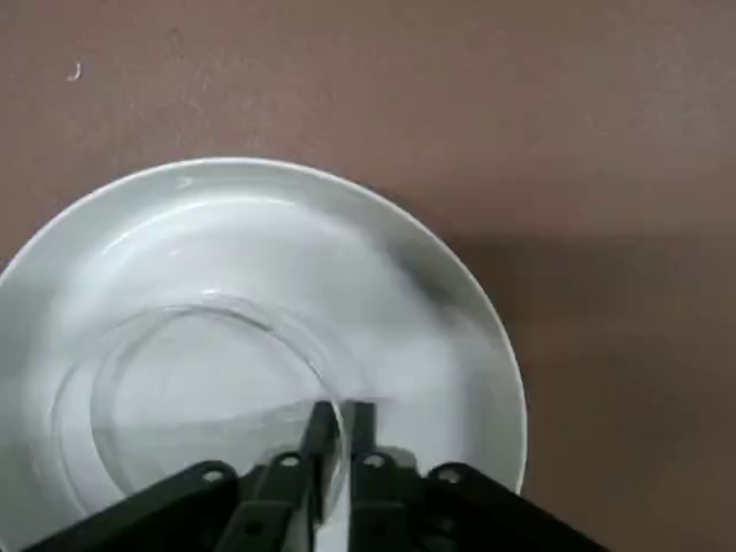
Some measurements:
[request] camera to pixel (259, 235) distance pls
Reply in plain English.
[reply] It's 14.5 cm away.
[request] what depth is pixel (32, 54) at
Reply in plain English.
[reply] Somewhere near 14.5 cm.
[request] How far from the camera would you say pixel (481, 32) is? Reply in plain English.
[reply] 14.3 cm, roughly.
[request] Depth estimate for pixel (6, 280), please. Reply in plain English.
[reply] It's 13.6 cm away.
